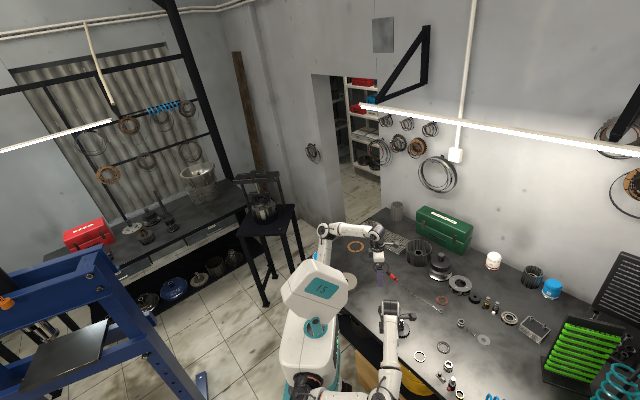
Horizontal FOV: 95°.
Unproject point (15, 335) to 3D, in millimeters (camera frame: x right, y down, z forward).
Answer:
(-3148, 1401, 3055)

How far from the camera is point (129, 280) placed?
138.52 inches

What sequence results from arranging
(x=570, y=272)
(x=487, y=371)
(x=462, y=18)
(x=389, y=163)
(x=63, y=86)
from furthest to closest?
(x=63, y=86)
(x=389, y=163)
(x=570, y=272)
(x=462, y=18)
(x=487, y=371)

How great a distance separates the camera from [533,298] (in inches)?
62.70

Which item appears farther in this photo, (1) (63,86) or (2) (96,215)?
(2) (96,215)

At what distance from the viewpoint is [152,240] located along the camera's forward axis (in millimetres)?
2538

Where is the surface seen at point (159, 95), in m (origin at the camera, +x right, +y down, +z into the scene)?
(-1.754, -1.142, 3.231)

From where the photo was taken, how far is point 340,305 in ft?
3.754

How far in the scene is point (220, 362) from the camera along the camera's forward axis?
2.498 metres

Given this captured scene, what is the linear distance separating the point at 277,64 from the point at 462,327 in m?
2.666

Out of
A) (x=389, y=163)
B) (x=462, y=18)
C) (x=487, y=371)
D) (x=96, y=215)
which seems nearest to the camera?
(x=487, y=371)

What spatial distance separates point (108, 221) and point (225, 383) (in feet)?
7.444

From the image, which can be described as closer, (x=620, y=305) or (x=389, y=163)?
(x=620, y=305)

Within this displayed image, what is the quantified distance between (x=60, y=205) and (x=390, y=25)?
11.243 feet

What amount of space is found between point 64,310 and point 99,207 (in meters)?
2.343

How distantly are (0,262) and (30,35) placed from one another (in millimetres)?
2104

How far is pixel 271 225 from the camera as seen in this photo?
2.457m

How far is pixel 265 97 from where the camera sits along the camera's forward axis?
3227 mm

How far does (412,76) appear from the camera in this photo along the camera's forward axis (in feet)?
5.855

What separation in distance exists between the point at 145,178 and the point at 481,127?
3.474 meters

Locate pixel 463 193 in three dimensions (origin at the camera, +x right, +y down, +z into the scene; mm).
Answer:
(901, -41, 1857)

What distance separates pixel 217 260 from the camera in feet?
10.297
